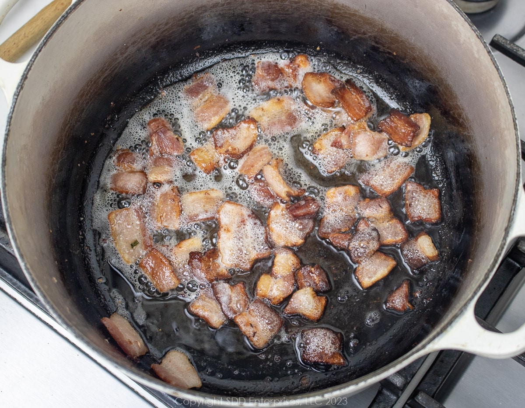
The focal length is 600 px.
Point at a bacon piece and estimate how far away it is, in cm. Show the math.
Location: (240, 236)
Opposite edges: (231, 201), (248, 270)
Span in the image = √((248 − 231)² + (270 − 201)²) = 71 px
Actual span ≈ 4.0 cm
Depth = focal length × actual span ÷ span in the image = 600 × 4.0 ÷ 71 = 33.8 cm
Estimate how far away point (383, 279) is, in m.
0.345
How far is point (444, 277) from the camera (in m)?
0.340
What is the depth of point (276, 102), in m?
0.361
